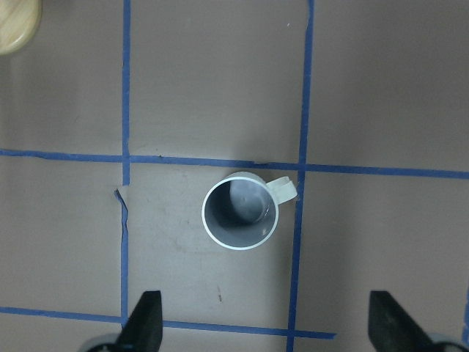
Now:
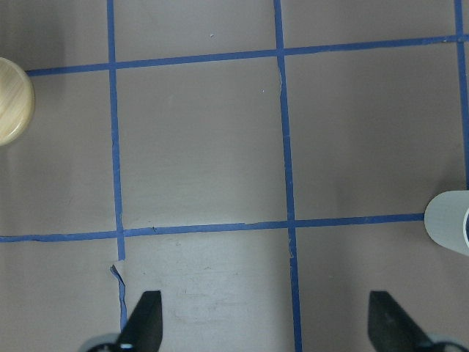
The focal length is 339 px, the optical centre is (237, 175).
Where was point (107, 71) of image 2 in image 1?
out of view
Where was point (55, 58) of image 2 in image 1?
out of view
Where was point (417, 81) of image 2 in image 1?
out of view
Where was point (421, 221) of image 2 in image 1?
out of view
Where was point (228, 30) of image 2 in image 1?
out of view
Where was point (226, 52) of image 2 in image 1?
out of view
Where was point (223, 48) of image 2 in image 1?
out of view
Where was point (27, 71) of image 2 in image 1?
out of view
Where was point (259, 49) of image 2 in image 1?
out of view
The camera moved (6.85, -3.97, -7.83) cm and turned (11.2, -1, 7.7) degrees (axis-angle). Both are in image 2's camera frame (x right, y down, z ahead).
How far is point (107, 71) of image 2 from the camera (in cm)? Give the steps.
Match in image 1: out of view, so can't triangulate
Depth by eye ≈ 48.5 cm
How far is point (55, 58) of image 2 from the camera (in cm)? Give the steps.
Match in image 1: out of view, so can't triangulate
Depth by eye ≈ 49.0 cm
